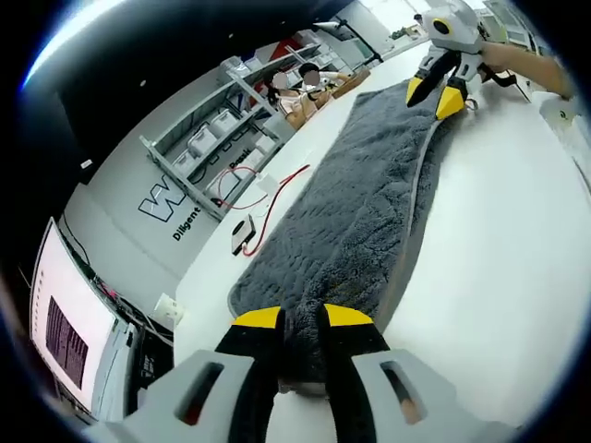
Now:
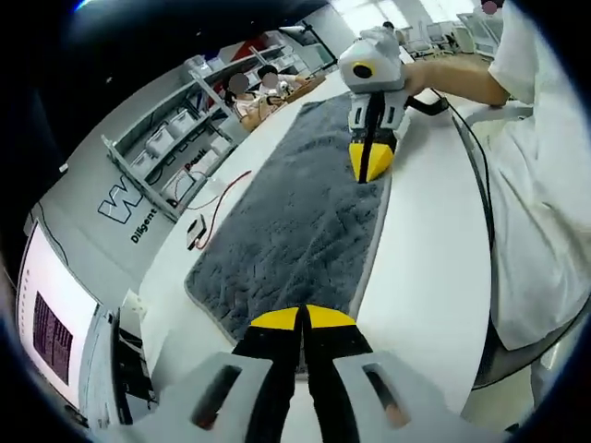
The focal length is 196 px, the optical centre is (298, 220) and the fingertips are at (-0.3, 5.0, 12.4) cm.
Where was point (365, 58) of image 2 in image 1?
[444, 17]
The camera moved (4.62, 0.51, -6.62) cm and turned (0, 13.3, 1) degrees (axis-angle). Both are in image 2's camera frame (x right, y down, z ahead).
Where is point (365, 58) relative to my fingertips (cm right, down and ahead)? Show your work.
In image 1: (444, 17)
Lens distortion: too large to triangulate
Depth ≈ 15.5 cm
Right of the camera ≈ 7.6 cm
Down from the camera ≈ -18.4 cm
From the fingertips = (right, down, depth) − fingertips = (7.6, -18.4, 15.5) − (-0.3, 5.0, 12.4) = (7.9, -23.4, 3.1) cm
Would closing now pinch that exact spot? no
